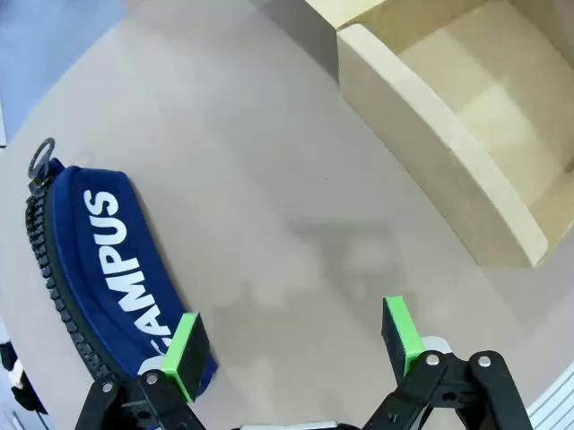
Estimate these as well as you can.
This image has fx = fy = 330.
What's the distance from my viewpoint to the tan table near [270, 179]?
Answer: 256 millimetres
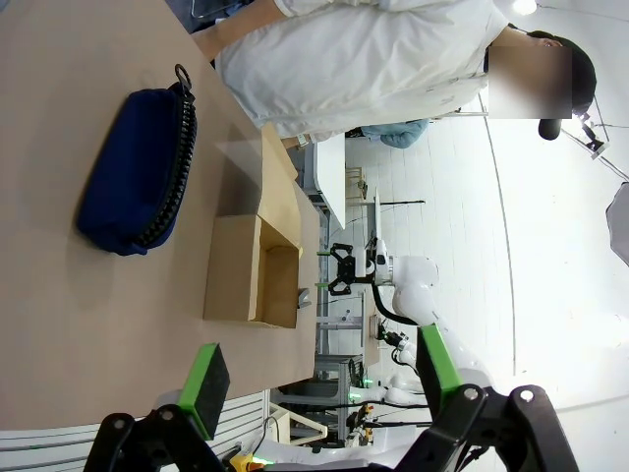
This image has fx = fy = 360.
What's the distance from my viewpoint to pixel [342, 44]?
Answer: 683 millimetres
